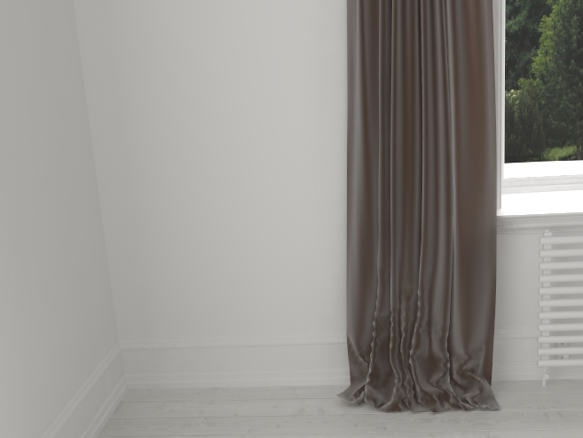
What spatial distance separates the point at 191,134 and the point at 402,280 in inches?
37.9

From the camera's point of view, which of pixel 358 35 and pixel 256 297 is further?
pixel 256 297

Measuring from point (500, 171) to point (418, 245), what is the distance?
0.42 metres

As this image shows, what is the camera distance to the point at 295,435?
8.98 ft

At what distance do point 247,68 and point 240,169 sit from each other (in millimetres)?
371

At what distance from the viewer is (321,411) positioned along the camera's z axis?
2.91 m

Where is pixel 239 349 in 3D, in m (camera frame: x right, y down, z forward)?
(-0.21, 0.53, 3.15)

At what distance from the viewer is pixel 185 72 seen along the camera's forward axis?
116 inches

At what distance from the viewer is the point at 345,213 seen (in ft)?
9.86

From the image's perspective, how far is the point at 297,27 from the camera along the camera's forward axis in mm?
2873

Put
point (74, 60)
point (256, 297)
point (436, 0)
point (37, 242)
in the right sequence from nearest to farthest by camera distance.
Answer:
point (37, 242) < point (436, 0) < point (74, 60) < point (256, 297)

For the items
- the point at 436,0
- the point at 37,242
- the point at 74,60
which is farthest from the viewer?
the point at 74,60

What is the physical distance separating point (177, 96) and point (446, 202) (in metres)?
1.07

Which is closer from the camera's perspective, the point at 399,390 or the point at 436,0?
the point at 436,0

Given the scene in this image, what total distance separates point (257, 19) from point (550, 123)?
1.26m

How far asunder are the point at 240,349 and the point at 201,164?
2.49 ft

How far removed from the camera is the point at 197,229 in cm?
307

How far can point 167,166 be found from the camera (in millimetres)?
3020

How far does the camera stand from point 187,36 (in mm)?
2911

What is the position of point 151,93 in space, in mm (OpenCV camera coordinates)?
(-525, -467, 2967)

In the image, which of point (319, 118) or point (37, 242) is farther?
point (319, 118)

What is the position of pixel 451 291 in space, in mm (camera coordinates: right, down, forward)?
(592, 270, 2918)

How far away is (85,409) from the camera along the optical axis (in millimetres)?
2763
